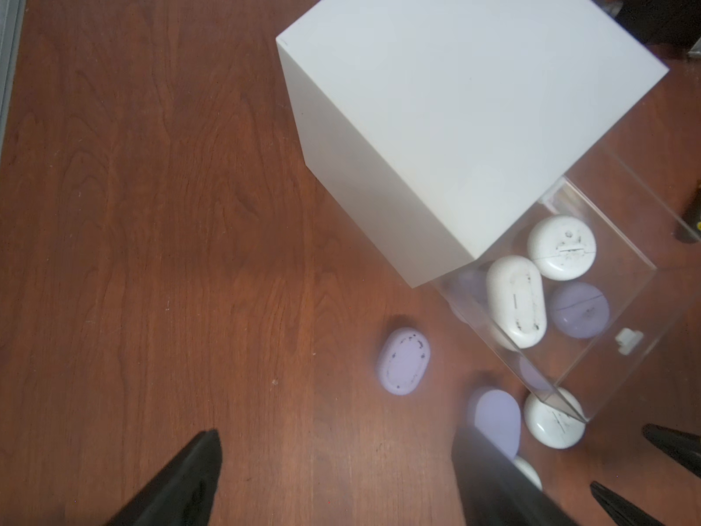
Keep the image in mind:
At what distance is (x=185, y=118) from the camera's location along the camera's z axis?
0.320 meters

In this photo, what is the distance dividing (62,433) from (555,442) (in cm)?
46.1

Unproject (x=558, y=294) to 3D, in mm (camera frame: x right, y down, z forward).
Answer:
(204, 29, 297)

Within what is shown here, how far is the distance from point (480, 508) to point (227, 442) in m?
0.266

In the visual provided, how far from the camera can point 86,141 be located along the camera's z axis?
31.4 centimetres

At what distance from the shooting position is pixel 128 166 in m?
0.311

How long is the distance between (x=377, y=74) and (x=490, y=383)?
0.270m

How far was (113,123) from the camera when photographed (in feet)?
1.044

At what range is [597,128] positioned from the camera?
0.176m

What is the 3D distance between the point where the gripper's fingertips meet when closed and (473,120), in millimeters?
165

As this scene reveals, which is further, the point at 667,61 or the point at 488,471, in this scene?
the point at 667,61

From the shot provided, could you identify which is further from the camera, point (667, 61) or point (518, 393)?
point (667, 61)

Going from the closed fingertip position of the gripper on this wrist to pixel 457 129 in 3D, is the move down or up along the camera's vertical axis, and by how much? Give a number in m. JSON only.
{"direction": "up", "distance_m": 0.122}

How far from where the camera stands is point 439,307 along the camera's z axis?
11.80 inches

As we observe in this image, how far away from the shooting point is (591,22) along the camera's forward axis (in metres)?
0.185

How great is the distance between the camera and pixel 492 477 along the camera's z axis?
0.073 metres

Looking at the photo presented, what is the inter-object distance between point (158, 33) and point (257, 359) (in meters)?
0.364

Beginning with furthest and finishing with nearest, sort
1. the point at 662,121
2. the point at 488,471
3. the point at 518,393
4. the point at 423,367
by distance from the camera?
the point at 662,121
the point at 518,393
the point at 423,367
the point at 488,471

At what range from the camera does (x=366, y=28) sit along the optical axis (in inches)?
7.01

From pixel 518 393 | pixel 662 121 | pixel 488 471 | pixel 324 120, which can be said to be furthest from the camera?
pixel 662 121

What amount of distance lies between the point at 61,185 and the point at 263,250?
23.2 centimetres

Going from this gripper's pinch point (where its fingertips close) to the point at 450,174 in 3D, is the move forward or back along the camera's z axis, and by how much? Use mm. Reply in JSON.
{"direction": "forward", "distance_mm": 70}

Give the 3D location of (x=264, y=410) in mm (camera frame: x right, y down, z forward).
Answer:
(-83, 134, 280)

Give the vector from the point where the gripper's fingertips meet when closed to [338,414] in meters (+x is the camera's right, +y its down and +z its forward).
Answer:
(-0.009, 0.085, 0.187)

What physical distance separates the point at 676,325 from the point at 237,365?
433 millimetres

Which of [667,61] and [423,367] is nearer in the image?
[423,367]

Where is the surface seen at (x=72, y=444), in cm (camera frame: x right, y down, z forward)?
(-26.8, 16.4, 27.0)
